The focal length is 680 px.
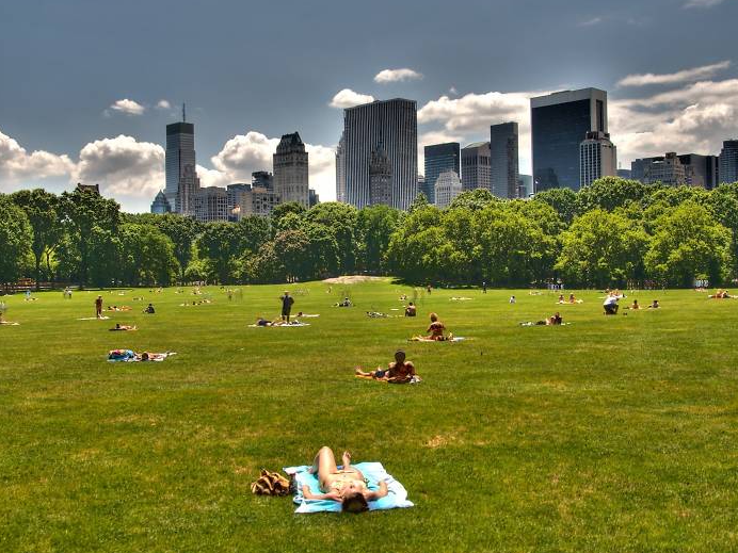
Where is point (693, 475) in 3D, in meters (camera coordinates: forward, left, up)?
(12.55, -6.05, -3.72)

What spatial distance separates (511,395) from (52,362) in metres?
18.9

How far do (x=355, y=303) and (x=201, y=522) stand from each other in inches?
2462

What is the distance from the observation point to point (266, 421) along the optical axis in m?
17.1

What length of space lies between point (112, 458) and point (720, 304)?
2159 inches

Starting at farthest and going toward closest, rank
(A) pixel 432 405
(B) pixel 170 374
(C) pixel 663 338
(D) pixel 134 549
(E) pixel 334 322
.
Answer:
(E) pixel 334 322 > (C) pixel 663 338 > (B) pixel 170 374 > (A) pixel 432 405 > (D) pixel 134 549

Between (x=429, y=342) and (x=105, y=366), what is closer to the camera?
(x=105, y=366)

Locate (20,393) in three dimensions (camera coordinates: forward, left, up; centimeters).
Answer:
(2105, 1073, -362)

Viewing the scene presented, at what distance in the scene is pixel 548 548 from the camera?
9.86m

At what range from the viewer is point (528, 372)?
923 inches

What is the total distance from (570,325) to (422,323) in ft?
31.4

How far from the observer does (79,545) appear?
33.6 feet

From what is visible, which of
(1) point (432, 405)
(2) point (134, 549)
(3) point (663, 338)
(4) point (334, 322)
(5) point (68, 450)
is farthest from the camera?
(4) point (334, 322)

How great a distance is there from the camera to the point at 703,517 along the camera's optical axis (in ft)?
35.5

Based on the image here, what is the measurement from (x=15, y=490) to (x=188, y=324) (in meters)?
35.9

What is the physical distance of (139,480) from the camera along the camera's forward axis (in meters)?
13.0

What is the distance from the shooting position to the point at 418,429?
1616cm

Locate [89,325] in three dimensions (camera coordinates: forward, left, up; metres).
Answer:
(47.12, 19.35, -3.40)

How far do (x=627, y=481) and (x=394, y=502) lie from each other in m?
4.36

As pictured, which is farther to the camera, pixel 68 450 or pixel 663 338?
pixel 663 338

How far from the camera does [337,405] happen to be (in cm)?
1887

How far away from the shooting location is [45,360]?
93.4 ft

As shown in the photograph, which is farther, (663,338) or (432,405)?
(663,338)
